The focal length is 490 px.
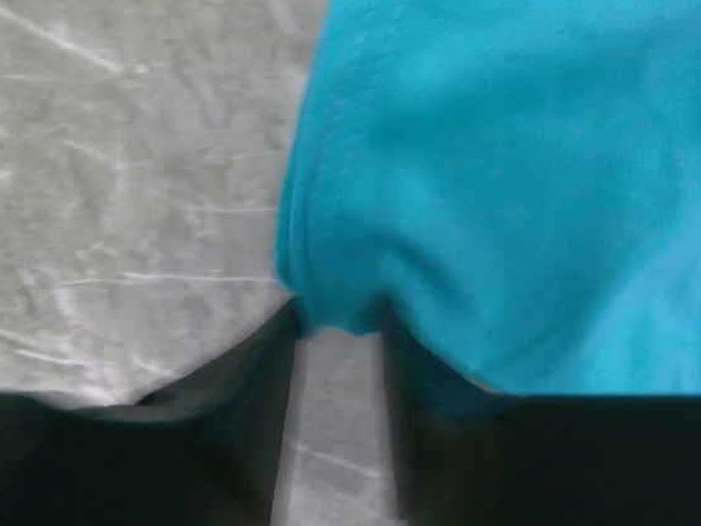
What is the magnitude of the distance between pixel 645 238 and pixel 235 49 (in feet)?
0.369

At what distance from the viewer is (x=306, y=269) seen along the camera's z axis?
13.9 cm

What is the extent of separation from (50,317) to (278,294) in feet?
0.248

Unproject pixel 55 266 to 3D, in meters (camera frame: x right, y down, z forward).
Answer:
(-0.089, 0.001, 0.148)

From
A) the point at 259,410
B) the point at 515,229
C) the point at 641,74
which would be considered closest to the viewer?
the point at 259,410

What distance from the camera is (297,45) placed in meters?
0.114

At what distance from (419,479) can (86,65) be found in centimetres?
12.0

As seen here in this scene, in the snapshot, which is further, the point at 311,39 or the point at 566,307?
the point at 566,307

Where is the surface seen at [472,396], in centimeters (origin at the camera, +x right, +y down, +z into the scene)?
(1.8, 2.0, 7.5)

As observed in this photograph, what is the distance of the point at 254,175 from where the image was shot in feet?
0.429

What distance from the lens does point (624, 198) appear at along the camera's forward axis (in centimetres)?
12.2

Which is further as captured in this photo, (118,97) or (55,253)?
(55,253)

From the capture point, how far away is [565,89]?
11.1 centimetres

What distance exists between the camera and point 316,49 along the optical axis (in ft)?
0.374

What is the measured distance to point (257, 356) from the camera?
97mm

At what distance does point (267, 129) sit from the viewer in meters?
0.124

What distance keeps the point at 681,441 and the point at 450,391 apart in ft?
0.158

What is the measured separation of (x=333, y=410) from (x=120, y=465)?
0.442 feet

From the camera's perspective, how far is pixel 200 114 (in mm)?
123

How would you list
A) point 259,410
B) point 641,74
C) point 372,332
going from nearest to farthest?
point 259,410
point 641,74
point 372,332

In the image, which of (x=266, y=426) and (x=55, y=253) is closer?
(x=266, y=426)

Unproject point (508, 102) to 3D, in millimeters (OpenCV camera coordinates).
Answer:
(37, -38, 113)

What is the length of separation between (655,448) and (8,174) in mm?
157
